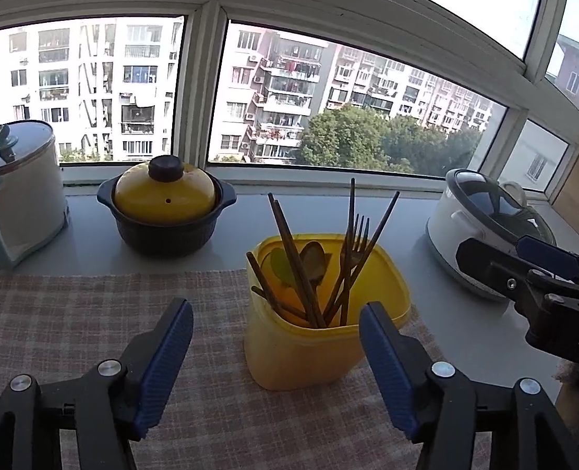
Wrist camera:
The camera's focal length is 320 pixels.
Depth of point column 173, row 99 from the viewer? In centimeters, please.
50.3 cm
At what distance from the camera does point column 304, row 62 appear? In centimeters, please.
53.6 cm
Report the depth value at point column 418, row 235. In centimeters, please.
64.4 cm
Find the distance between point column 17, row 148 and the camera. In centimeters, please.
30.0 cm
